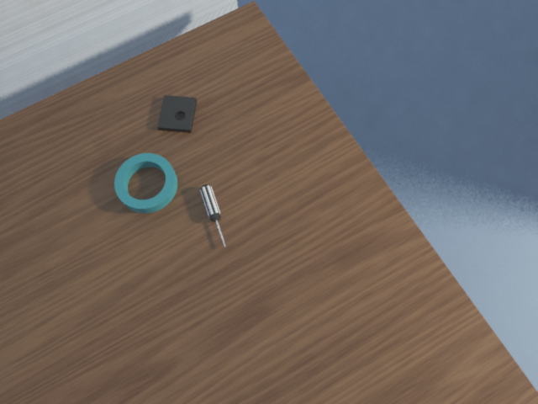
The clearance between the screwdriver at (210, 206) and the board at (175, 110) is 12.0 cm.
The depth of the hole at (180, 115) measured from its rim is 0.7 cm.
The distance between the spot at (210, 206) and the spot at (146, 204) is 11.3 cm.
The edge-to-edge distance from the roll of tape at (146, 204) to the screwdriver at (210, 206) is 4.5 cm.
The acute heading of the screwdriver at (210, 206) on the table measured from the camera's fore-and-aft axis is 16 deg.
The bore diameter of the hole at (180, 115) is 2.1 cm.
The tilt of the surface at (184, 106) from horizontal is 1 deg.
